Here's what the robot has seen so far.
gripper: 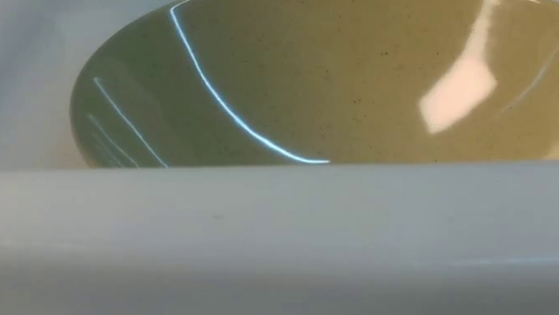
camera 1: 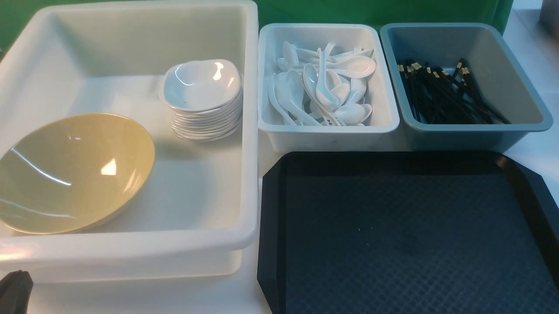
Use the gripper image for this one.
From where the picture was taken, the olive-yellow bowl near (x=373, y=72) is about 380 millimetres away.
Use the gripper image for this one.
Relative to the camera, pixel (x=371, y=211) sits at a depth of 134 millimetres.
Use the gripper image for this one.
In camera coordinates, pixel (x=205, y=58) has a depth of 356 millimetres.
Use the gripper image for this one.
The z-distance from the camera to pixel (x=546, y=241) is 127 millimetres.
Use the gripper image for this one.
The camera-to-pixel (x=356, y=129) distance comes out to 373 millimetres.
